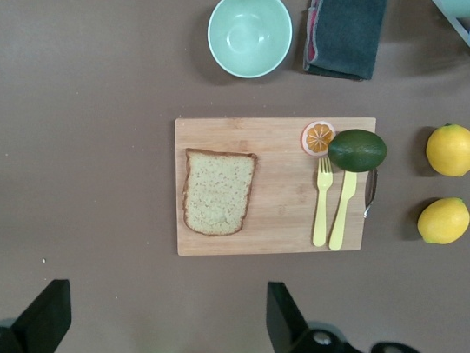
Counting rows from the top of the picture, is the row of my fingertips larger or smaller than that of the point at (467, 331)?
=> Smaller.
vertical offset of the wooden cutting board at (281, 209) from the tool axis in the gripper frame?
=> 6.1 cm down.
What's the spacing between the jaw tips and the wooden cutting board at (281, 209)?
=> 44.3 cm.
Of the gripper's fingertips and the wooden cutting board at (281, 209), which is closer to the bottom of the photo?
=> The gripper's fingertips.
